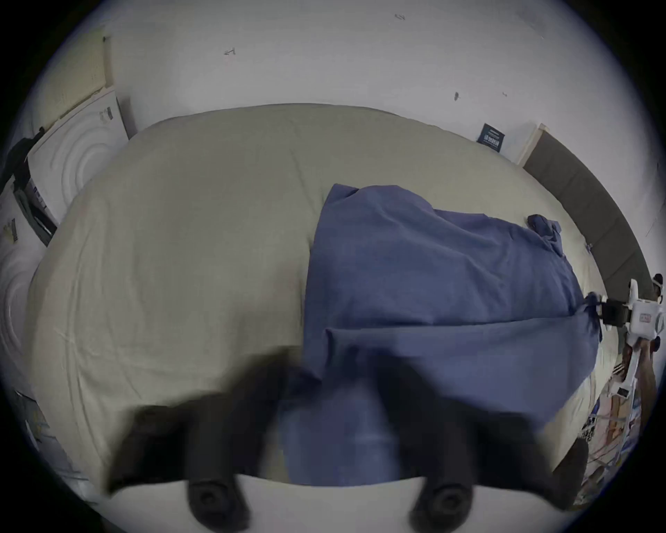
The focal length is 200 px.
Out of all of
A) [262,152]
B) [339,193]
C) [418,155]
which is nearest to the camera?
[339,193]

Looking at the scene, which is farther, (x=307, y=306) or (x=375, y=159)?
(x=375, y=159)

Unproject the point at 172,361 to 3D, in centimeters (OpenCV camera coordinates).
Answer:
(-13.7, 8.0, 11.8)

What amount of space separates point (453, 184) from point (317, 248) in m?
0.327

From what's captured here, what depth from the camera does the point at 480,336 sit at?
15.0 centimetres

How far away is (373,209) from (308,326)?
13.2 centimetres

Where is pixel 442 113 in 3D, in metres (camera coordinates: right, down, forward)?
(0.499, -0.707, 0.629)

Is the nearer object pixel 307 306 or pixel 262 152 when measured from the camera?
pixel 307 306

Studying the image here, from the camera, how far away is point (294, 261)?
182 millimetres

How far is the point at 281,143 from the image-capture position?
0.324 metres

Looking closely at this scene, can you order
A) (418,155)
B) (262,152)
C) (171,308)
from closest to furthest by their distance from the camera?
(171,308), (262,152), (418,155)

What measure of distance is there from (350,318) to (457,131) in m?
1.069

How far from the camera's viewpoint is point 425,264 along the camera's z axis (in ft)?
0.593

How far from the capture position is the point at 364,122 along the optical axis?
18.70 inches

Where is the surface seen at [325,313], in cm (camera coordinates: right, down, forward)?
(-0.6, 3.6, 15.2)

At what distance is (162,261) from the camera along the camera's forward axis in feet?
0.537

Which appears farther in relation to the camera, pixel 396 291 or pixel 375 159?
pixel 375 159

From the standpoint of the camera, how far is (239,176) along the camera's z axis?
0.249m

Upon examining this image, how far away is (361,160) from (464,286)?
0.263m

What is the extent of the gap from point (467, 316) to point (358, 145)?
362mm

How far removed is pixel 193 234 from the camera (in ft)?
0.611

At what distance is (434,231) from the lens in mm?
200

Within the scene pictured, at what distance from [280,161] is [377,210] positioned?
0.629ft
